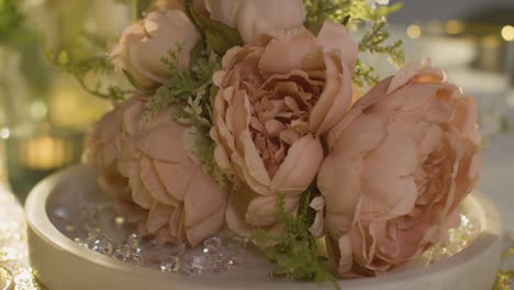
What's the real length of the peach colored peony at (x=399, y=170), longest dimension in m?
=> 0.103 m
